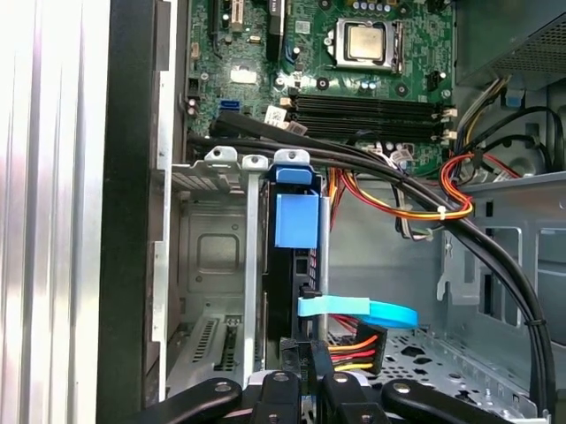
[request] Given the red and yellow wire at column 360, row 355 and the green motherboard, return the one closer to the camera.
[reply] The red and yellow wire
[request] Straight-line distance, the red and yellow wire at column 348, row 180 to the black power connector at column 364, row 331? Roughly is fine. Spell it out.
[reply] Five inches
